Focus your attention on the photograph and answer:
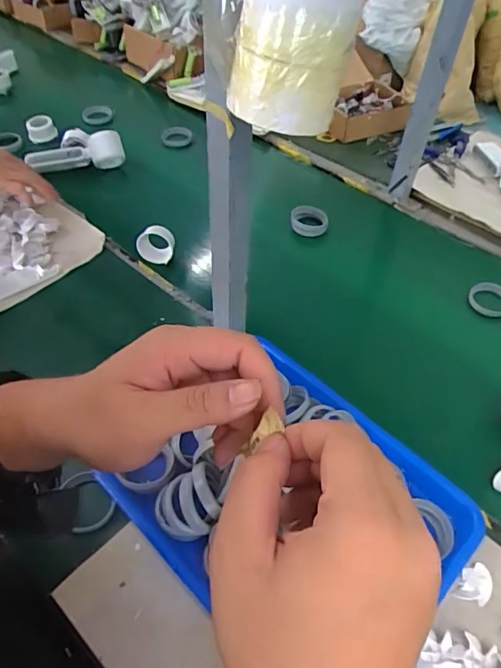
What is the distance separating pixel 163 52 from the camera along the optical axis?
1.187m

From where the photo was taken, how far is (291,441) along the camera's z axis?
0.235 m

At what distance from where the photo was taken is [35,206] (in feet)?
2.753

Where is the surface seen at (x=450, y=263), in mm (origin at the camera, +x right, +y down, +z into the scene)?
(312, -109, 766)

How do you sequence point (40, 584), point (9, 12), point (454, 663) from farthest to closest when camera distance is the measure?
point (9, 12) → point (40, 584) → point (454, 663)

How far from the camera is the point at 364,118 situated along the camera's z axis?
3.362 feet

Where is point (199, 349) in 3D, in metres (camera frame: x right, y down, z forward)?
(-0.027, 0.008, 0.258)

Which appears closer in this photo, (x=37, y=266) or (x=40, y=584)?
(x=40, y=584)

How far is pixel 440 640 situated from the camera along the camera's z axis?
424 millimetres

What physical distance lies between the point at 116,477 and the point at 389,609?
0.371m

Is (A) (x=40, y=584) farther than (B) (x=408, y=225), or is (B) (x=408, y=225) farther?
(B) (x=408, y=225)

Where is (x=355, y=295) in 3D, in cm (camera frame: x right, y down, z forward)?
(16.4, -6.0, 76.7)

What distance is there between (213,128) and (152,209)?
0.610 m

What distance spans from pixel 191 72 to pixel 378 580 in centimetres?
134.2

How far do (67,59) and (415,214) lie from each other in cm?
129.2

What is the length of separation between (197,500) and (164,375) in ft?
0.790

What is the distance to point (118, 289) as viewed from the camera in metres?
0.718

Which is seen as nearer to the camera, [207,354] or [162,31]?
[207,354]

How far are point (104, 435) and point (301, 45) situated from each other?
27.7 cm

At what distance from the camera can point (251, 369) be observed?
25.6cm

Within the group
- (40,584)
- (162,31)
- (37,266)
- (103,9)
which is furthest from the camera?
(103,9)

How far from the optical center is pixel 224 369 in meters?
0.267

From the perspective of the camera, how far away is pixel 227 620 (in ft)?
0.616
